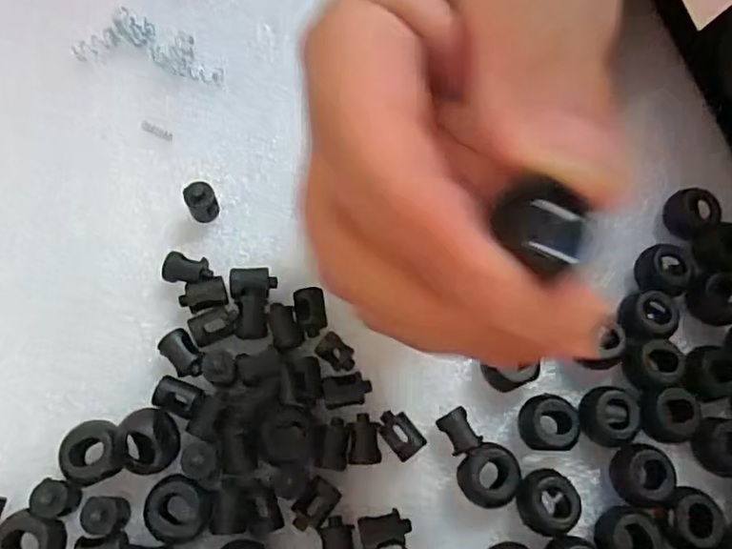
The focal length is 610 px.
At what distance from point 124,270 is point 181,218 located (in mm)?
25

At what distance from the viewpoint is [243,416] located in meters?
0.18

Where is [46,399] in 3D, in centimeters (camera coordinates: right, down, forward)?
(-9.6, 3.8, 18.3)

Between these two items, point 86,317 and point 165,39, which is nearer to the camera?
point 86,317

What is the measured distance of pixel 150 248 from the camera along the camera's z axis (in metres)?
0.20

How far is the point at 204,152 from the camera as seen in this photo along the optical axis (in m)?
0.21

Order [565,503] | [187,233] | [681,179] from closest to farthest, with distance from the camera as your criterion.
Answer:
[565,503], [187,233], [681,179]

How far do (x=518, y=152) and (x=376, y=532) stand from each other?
0.401ft

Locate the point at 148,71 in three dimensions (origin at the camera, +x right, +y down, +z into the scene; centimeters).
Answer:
(-7.9, -7.4, 22.2)

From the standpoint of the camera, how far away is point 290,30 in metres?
0.24

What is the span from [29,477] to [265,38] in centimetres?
17.1

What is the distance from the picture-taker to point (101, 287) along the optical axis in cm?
19.6

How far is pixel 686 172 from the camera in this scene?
0.743ft

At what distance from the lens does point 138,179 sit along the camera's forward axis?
0.689ft

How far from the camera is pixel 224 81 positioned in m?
0.23

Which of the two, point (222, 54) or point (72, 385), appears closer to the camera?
point (72, 385)

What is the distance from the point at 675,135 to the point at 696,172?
0.02 m

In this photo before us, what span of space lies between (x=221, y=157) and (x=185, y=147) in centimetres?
1.3

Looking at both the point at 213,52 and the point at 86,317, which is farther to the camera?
the point at 213,52

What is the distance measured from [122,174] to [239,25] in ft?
0.24

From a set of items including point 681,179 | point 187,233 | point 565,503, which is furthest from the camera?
point 681,179

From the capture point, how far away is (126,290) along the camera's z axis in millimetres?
196

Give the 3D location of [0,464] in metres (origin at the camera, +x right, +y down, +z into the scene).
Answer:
(-0.106, 0.055, 0.176)
